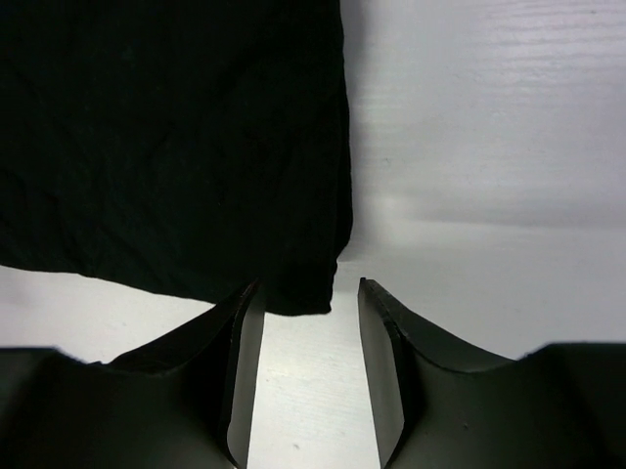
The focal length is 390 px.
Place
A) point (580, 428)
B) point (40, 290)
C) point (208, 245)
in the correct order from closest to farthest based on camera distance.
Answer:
1. point (580, 428)
2. point (208, 245)
3. point (40, 290)

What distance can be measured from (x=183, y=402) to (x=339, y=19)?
0.453ft

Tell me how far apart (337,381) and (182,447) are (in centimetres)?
17.5

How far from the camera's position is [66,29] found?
175mm

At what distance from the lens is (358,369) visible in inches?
8.67

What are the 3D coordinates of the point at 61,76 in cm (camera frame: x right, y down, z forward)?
(-12.1, -7.6, 18.6)

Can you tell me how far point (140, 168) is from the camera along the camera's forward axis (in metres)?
0.197

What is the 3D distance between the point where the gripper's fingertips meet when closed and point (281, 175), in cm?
5.5

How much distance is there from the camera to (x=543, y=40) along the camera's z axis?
0.427 ft

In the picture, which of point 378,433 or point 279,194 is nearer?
point 378,433

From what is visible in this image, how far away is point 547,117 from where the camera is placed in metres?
0.140

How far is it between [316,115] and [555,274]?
0.122 m

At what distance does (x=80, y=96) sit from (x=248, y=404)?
6.53 inches

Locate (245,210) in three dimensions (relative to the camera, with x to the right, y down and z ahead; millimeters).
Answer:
(-31, -11, 188)

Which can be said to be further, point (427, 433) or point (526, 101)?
point (526, 101)

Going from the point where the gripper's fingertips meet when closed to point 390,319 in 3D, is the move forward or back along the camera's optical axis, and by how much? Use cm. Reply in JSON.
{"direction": "back", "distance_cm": 5.2}

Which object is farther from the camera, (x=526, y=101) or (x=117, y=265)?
(x=117, y=265)

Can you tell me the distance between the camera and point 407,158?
161 mm

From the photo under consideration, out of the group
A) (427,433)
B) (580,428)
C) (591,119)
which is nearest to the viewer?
(580,428)

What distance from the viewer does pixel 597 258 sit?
156 mm

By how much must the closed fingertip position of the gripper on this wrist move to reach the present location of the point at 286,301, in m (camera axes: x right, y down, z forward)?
(-0.012, 0.015, 0.051)

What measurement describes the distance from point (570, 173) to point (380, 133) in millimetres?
74

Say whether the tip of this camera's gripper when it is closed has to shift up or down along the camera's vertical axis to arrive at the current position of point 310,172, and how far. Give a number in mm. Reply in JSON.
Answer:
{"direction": "up", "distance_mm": 47}

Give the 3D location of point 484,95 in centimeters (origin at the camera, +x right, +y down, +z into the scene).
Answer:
(6.5, -5.1, 14.2)

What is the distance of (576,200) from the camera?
149 mm

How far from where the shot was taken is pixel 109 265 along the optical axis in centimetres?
23.4

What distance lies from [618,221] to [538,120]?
0.170ft
